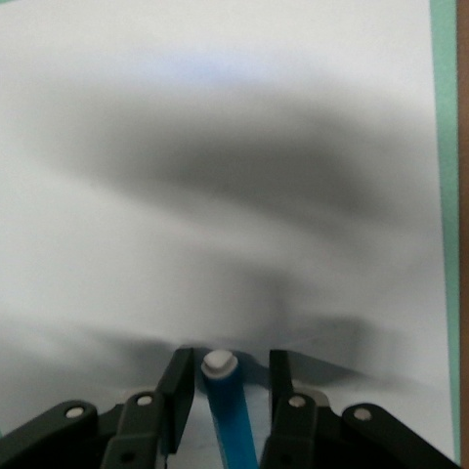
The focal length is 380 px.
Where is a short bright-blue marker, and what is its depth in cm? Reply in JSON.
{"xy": [233, 421], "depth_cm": 15.3}
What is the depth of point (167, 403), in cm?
12.3
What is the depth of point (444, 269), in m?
0.143
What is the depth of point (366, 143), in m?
0.131
